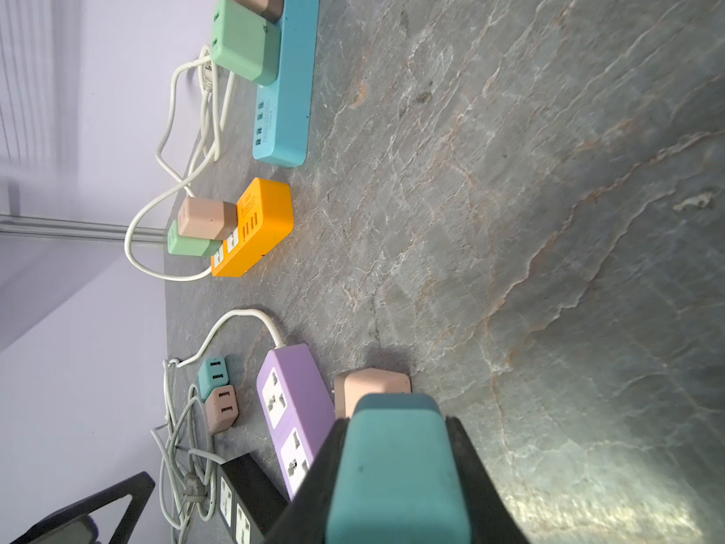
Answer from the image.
From where this photo was taken, how far away is pixel (244, 456)? [mm] Roughly is fine. Reply in plain English.

The camera sees pixel (244, 456) at a depth of 376 mm.

Along the viewing direction, how far away is pixel (638, 479)? [mm] Roughly is fine. Reply in plain English.

From the lens, pixel (638, 479) is about 101 mm away.

How far is pixel (251, 202) from where the picture was taken? [mm] Roughly is fine. Reply in plain English.

Along the camera's viewing axis, pixel (251, 202) is 303 mm out.

If I drew a straight line from pixel (244, 456) to pixel (251, 202), how long would it be? [mm] Roughly is fine. Reply in plain English.

The Euclidean distance from pixel (244, 456) to pixel (251, 202) measures 273 mm.

Which one is closer up, pixel (79, 327) or pixel (721, 249)? Reply in plain English.

Of pixel (721, 249) and pixel (79, 327), the one nearer the lens is pixel (721, 249).

Work out how far pixel (137, 366) is from the camera's viewpoint. [mm] Roughly is fine. Reply in plain English.

In this image, the depth of pixel (137, 366) is roughly 796 mm.

Is distance camera to pixel (567, 474) smaller than 180 mm?

yes

